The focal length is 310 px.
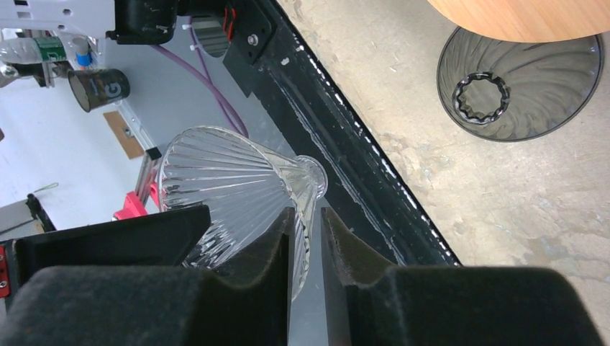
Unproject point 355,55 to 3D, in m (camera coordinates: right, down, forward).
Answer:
(0.046, -0.126, 0.320)

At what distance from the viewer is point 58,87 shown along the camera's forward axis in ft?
8.247

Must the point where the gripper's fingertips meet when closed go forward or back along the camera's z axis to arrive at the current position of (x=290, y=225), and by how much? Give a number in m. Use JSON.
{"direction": "back", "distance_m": 0.034}

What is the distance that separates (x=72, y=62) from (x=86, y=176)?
5.688 feet

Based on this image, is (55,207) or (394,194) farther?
(55,207)

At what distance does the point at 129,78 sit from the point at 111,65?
7.9 centimetres

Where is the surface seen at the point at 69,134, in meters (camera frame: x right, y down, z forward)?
(-1.874, -0.339, 2.396)

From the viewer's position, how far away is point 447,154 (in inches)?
11.81

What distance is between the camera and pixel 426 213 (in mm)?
343

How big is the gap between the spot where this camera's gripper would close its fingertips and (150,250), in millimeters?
85

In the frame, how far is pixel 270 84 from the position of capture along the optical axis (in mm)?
407

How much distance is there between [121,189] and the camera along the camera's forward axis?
243.6 centimetres

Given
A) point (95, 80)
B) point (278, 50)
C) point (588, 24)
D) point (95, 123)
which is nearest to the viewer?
point (588, 24)

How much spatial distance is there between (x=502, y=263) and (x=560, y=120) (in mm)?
150

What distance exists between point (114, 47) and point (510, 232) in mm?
800

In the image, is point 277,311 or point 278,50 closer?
point 277,311

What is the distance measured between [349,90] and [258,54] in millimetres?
137

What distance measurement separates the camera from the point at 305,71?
0.367 metres

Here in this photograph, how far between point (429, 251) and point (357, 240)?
0.952 ft

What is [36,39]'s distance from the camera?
817 millimetres

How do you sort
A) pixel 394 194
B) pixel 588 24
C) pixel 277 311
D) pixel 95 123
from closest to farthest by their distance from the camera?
pixel 277 311 → pixel 588 24 → pixel 394 194 → pixel 95 123

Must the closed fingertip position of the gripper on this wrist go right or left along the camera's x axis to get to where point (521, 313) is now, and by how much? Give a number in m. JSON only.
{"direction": "right", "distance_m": 0.023}

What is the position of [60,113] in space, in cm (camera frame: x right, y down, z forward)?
(-197.2, -50.7, 242.7)

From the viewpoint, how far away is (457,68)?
26.0 centimetres

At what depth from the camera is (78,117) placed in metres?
2.492

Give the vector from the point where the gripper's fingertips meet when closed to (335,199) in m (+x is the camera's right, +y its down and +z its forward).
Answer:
(0.034, 0.012, 0.261)

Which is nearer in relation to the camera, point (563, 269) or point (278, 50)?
point (563, 269)
